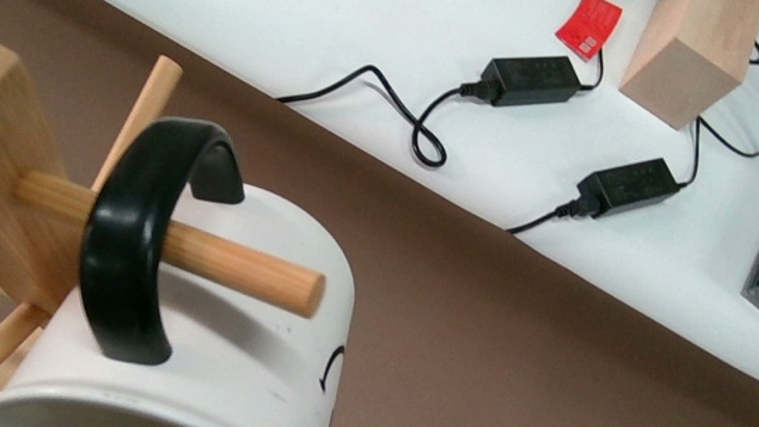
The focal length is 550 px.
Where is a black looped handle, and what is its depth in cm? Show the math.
Position in the image: (176, 153)
Opposite edges: (100, 346), (205, 122)
Size in the image = √((205 - 100)² + (346 - 122)²) = 247 px
Actual size ≈ 5.2 cm
Depth = focal length × actual size / size in the image = 550 × 5.2 / 247 = 11.6 cm
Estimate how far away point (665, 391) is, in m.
0.526
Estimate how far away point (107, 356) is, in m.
0.116
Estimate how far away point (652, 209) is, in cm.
62.2
